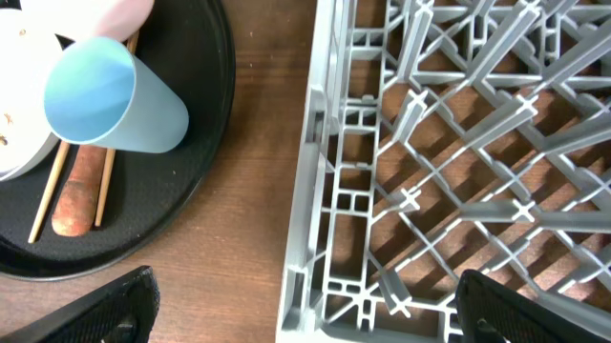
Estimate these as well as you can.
lateral move to align with the square grey dishwasher rack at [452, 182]:
right by 11.7 centimeters
jaw tip to the white bowl at [31, 48] distance:
41.2 centimeters
forward distance from the gripper tips along the gripper's pointing direction to the square grey dishwasher rack:
14.6 centimeters
